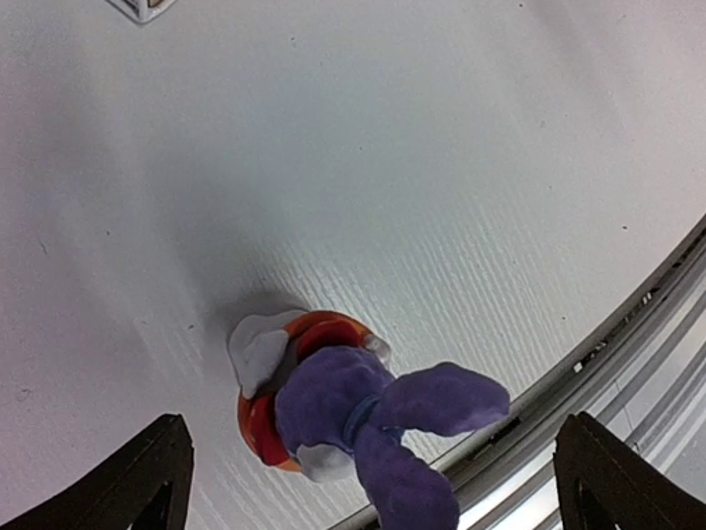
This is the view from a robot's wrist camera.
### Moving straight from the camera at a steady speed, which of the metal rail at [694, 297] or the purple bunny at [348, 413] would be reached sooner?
The purple bunny.

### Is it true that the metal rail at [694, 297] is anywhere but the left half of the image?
Yes.

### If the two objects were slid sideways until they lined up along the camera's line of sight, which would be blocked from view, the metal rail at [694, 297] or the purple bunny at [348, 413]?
The metal rail.

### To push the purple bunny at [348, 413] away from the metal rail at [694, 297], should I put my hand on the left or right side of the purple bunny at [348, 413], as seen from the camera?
Right.

